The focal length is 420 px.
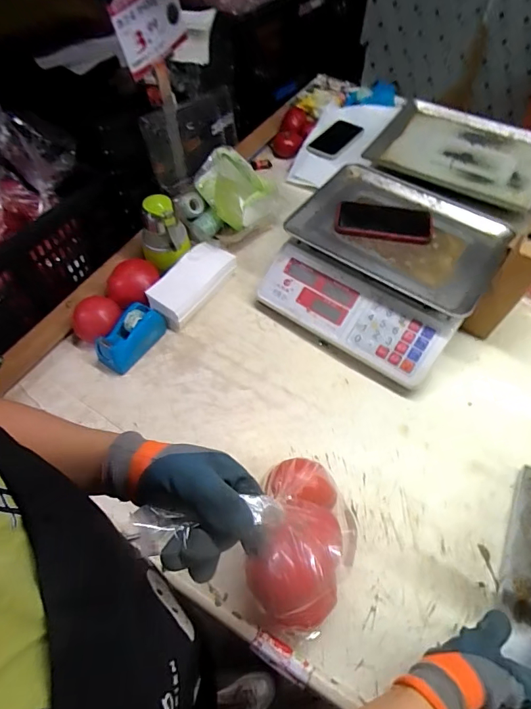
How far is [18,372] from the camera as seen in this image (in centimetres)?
67.8

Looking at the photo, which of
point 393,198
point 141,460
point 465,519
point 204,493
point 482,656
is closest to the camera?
point 204,493

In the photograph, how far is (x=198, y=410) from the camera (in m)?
0.653

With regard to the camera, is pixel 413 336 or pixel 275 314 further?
pixel 275 314

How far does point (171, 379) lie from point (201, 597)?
31.3 cm

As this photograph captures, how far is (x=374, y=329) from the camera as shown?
67.2cm

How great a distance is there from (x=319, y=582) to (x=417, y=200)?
0.647 metres

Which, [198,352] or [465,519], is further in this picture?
[198,352]

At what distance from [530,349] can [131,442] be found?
0.681m

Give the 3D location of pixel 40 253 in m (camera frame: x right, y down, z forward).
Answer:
(-0.357, -0.160, 0.673)

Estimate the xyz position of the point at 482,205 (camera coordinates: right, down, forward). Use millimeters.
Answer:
(386, -265, 756)

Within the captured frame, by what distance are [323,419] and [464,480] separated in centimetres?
21.3

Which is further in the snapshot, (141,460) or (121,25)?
(121,25)

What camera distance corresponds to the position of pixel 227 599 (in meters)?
0.513

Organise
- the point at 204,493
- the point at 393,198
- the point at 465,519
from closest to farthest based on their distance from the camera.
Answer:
1. the point at 204,493
2. the point at 465,519
3. the point at 393,198

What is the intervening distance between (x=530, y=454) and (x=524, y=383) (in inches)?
5.19

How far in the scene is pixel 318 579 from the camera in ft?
1.329

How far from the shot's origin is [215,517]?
315 millimetres

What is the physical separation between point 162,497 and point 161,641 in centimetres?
9.5

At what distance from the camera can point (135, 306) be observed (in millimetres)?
682

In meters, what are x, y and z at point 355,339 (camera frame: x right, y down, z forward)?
(0.145, -0.025, 0.680)

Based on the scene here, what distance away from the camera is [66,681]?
0.213 meters

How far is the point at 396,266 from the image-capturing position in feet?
2.244
